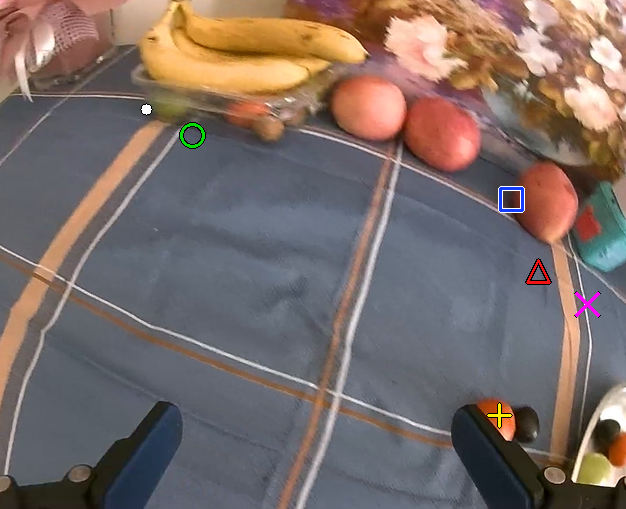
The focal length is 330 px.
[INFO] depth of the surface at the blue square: 31.1cm
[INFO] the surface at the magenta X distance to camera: 25.1cm
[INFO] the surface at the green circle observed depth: 27.8cm
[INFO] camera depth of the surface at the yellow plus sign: 16.1cm
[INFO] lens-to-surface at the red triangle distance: 25.7cm
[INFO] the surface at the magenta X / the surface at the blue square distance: 14.2cm
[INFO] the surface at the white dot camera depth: 29.6cm
